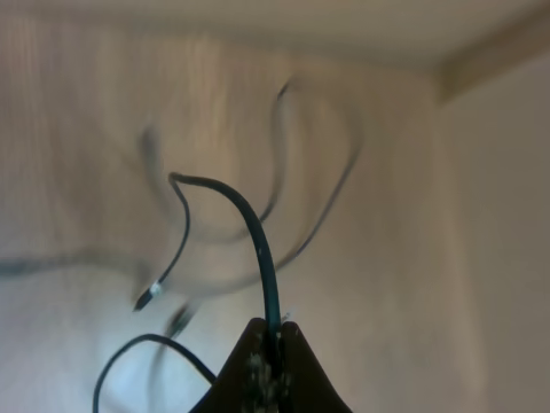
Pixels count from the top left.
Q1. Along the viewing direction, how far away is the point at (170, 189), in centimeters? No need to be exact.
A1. Approximately 40cm

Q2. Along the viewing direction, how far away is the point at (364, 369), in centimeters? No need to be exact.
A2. Approximately 47cm

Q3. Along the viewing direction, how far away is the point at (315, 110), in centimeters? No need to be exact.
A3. Approximately 50cm

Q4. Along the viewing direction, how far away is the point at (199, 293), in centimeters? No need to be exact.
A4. Approximately 39cm

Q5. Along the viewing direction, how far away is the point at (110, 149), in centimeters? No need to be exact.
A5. Approximately 38cm

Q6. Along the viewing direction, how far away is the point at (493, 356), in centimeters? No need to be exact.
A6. Approximately 55cm

